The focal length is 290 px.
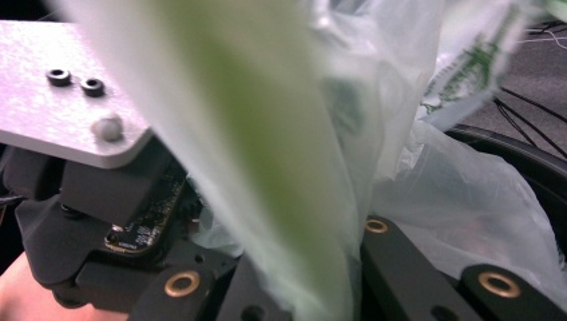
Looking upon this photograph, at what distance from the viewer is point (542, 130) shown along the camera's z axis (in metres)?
1.182

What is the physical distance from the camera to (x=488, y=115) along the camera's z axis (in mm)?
1344

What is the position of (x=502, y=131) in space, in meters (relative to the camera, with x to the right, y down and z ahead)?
(0.954, -0.123, 1.254)

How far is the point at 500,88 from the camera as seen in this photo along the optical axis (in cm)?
142.4

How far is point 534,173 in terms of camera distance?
0.157m

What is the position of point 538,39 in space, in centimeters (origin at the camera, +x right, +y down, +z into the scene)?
(138.7, -65.6, 156.9)

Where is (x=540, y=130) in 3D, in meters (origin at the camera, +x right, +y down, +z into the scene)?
(1.061, -0.122, 1.185)

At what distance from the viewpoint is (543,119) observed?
3.990 ft

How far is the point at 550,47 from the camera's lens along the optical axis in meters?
1.492

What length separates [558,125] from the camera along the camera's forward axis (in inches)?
46.12

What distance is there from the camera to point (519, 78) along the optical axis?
1.430 m

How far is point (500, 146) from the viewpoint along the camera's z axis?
0.173 metres
